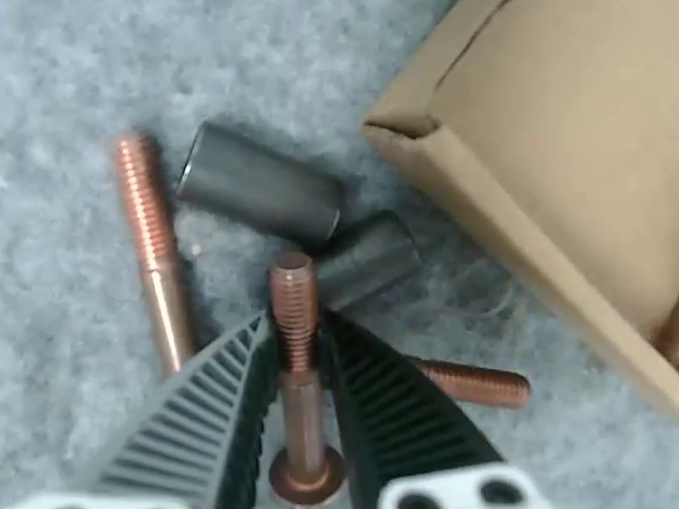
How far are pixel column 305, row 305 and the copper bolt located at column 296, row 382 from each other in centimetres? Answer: 1.9
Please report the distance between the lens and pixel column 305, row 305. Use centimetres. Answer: 11.5
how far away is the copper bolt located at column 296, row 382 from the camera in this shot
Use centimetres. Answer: 12.1
